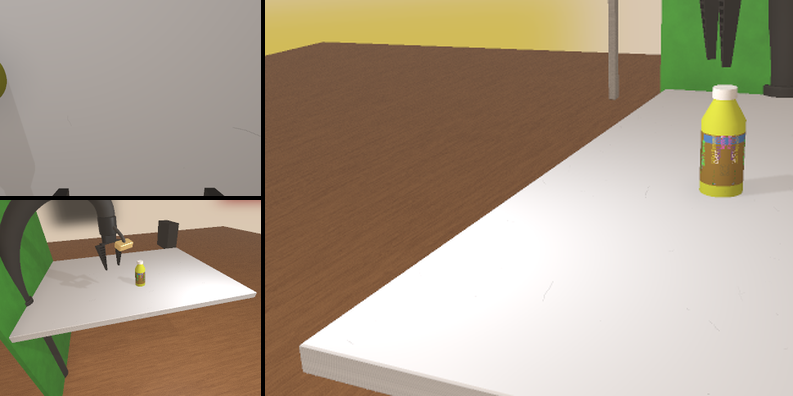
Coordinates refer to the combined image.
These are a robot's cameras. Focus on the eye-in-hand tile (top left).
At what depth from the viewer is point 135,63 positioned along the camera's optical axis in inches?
9.56

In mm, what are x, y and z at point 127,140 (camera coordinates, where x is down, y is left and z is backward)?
(46, 3, -264)

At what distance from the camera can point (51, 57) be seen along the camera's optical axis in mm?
238

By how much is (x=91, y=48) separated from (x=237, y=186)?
221 mm

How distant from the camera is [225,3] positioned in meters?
0.232

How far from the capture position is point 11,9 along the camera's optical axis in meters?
0.225

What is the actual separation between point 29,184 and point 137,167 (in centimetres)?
12.8

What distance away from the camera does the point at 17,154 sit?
264 millimetres

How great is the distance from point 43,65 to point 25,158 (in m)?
0.108

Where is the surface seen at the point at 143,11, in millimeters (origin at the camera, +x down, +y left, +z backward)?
(-79, -11, -231)

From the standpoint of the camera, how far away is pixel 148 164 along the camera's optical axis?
0.273 meters

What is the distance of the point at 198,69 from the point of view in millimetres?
247

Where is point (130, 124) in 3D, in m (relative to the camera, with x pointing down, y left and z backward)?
(0.028, 0.000, -0.260)

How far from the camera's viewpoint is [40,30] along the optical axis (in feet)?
0.758

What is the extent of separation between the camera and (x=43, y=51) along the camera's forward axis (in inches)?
9.29
